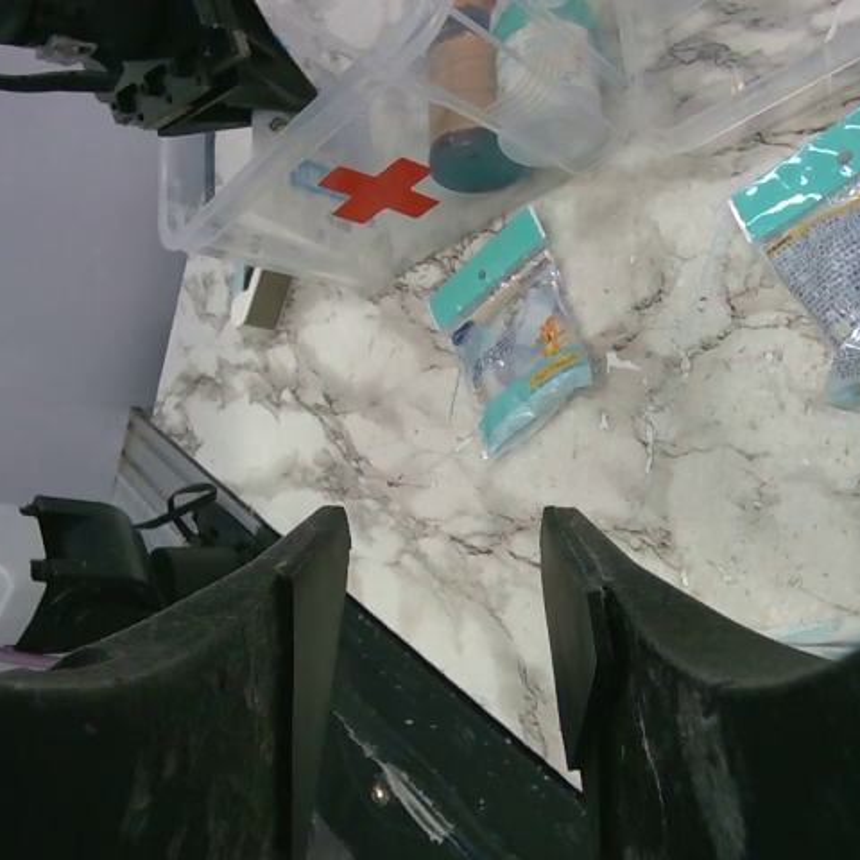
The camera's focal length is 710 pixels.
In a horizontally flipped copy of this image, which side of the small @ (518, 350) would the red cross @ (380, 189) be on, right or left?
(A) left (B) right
(B) right
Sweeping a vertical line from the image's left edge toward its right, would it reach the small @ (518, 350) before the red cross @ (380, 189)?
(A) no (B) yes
(A) no
